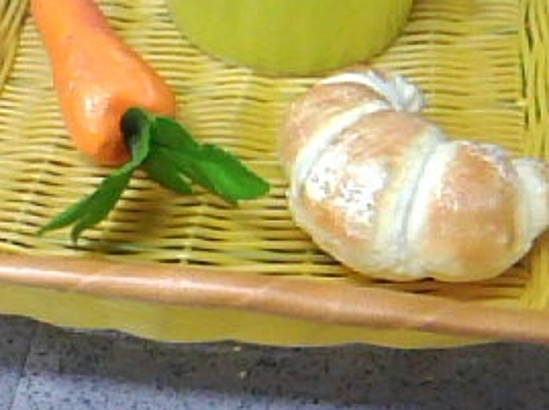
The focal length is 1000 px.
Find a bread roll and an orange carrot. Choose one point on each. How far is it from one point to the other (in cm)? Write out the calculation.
Bread roll: pixel (401, 200), depth ≈ 31.0 cm
Orange carrot: pixel (103, 76), depth ≈ 35.8 cm
Difference across the image ≈ 10.6 cm
Depth difference = 35.8 - 31.0 = 4.8 cm
Distance = sqrt(difference across the image^2 + depth difference^2) = sqrt(10.6^2 + 4.8^2) = 11.6 cm
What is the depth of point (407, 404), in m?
0.335
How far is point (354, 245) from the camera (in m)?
0.315
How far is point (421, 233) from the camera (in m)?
0.310
